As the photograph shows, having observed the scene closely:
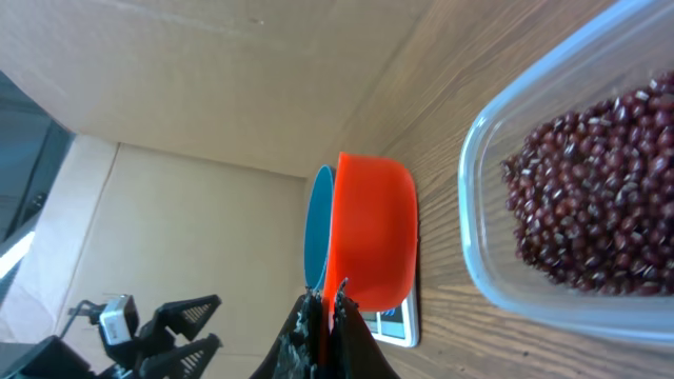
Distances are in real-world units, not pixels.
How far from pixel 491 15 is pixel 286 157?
793mm

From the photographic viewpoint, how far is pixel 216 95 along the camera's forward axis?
73.8 cm

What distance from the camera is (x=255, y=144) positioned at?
986mm

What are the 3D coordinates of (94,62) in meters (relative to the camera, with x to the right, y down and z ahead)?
(-0.468, -0.245, 0.661)

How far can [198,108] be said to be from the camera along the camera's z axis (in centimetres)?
80.8

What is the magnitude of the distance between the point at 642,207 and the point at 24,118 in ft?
11.685

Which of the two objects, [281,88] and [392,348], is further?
[281,88]

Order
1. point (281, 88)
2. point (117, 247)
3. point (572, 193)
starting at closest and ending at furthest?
point (572, 193)
point (281, 88)
point (117, 247)

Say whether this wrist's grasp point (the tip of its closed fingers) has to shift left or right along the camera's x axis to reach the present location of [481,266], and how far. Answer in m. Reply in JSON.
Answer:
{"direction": "right", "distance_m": 0.080}

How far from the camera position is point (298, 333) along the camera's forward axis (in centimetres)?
6.8

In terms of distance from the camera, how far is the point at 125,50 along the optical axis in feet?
2.021

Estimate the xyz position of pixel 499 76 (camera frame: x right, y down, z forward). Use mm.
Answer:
(147, -99, 301)

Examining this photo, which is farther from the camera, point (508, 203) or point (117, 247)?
point (117, 247)

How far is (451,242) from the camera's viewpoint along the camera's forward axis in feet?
1.103

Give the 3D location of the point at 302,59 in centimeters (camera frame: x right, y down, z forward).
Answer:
(-5.5, -22.6, 60.0)

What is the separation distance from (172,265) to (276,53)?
32.46 inches

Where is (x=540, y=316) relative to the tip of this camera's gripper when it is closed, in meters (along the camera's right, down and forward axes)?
(0.090, 0.021, 0.053)

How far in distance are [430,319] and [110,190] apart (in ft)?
3.630

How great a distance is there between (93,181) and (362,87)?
0.938 metres

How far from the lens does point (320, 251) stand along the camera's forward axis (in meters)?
0.521

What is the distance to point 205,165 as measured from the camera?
1162 mm

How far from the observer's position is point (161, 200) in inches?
43.94

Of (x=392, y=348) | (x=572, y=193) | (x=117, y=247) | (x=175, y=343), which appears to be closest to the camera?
(x=572, y=193)

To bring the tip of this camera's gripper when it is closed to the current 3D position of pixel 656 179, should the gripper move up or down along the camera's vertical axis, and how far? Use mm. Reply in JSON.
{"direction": "up", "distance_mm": 39}

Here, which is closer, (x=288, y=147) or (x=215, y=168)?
(x=288, y=147)

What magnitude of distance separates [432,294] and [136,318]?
1.180 ft

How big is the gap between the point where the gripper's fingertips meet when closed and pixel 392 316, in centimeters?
32.9
